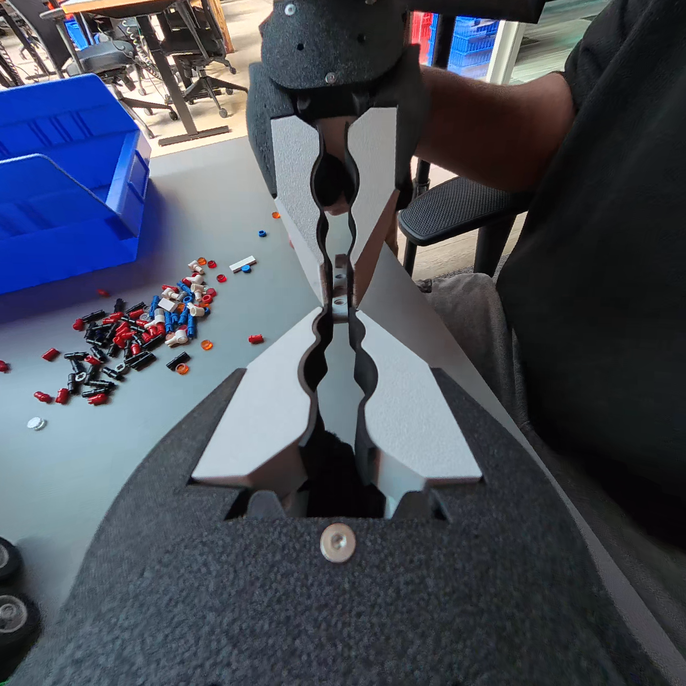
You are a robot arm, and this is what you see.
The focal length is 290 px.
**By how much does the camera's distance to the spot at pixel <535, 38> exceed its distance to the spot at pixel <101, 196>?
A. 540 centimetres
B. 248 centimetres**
B

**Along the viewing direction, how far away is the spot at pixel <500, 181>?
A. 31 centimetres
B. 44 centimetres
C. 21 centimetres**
A

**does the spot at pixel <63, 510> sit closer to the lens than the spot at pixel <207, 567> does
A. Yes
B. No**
B

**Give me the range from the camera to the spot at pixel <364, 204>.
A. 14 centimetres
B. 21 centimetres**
A

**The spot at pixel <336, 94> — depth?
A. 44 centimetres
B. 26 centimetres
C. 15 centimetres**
C

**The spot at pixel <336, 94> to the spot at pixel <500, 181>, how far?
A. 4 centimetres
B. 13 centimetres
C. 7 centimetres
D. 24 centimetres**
D

